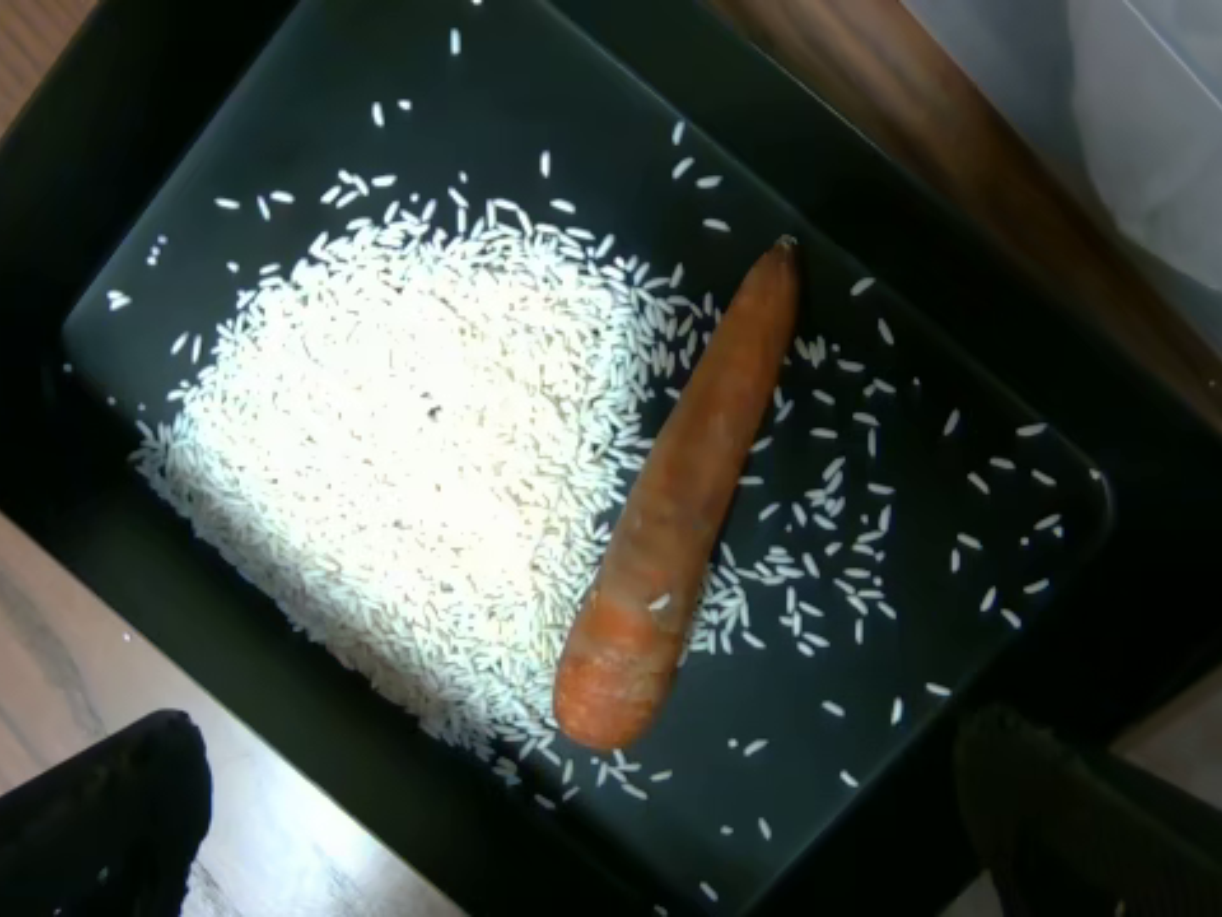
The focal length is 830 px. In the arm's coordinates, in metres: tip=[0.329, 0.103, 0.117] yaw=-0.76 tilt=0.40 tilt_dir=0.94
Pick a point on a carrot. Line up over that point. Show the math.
Carrot: pixel (630, 632)
Where the gripper would land: (596, 576)
Error right in the image ≈ 0.007 m
Error up in the image ≈ -0.012 m
Image right, in the arm's axes = (cos(yaw), sin(yaw)) = (cos(-0.76), sin(-0.76)) = (0.725, -0.689)
Image up, in the arm's axes = (-sin(yaw), cos(yaw)) = (0.689, 0.725)
Move = error right × image right + error up × image up = 0.007 × (0.725, -0.689) + (-0.012) × (0.689, 0.725) = (-0.003, -0.014) m
New position = tip + move = (0.329, 0.103) + (-0.003, -0.014) = (0.326, 0.089) m
Distance to move = √((-0.003)² + (-0.014)²) = 0.014 m
Lined up before the move (within 0.02 m)? 0.014 < 0.02, so yes
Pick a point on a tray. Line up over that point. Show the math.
Tray: pixel (1149, 564)
Where the gripper would land: (596, 576)
Error right in the image ≈ 0.132 m
Error up in the image ≈ 0.005 m
Image right, in the arm's axes = (cos(yaw), sin(yaw)) = (cos(-0.76), sin(-0.76)) = (0.725, -0.689)
Image up, in the arm's axes = (-sin(yaw), cos(yaw)) = (0.689, 0.725)
Move = error right × image right + error up × image up = 0.132 × (0.725, -0.689) + 0.005 × (0.689, 0.725) = (0.099, -0.087) m
New position = tip + move = (0.329, 0.103) + (0.099, -0.087) = (0.428, 0.016) m
Distance to move = √(0.099² + (-0.087)²) = 0.132 m
Lined up before the move (within 0.02 m)? 0.132 ≥ 0.02, so no
